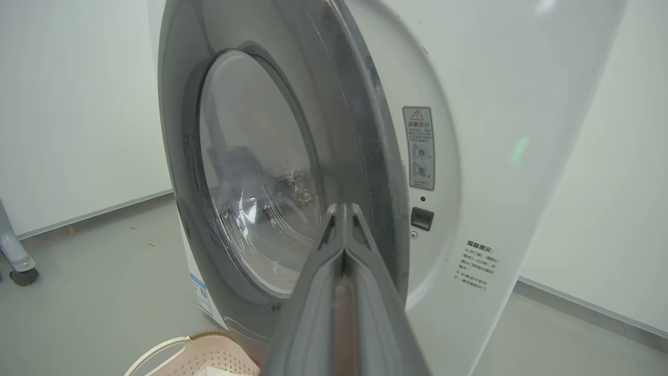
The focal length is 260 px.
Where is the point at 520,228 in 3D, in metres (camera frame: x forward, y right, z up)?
(0.188, 0.142, -0.032)

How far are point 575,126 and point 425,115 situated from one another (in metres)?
0.10

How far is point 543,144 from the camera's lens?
0.17 meters

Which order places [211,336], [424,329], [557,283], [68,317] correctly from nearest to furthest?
[424,329] < [211,336] < [68,317] < [557,283]

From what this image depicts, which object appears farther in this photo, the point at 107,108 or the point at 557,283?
the point at 107,108

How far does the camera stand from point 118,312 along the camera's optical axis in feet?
2.03

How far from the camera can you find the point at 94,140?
872 mm

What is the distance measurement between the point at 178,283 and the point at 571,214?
1.06m

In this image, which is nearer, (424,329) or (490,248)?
(490,248)

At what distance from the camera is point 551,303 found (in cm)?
71.1

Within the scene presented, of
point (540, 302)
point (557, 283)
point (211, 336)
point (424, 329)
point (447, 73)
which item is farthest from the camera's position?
point (540, 302)

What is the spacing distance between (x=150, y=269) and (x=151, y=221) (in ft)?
0.98

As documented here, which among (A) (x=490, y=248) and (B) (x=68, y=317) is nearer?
(A) (x=490, y=248)

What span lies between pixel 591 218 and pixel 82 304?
128.5 centimetres

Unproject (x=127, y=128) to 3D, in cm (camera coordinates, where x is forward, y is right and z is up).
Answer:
(93.6, -75.2, 21.0)

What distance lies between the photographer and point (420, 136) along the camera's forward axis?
0.22 meters

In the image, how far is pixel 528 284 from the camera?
0.73 meters

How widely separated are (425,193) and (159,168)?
1.15 m

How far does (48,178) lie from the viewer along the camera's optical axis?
2.629 feet

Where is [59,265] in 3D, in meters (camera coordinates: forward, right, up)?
(0.736, -0.814, -0.241)

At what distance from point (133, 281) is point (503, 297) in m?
0.88

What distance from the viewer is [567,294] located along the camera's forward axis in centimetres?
68.3

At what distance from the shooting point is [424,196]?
236mm
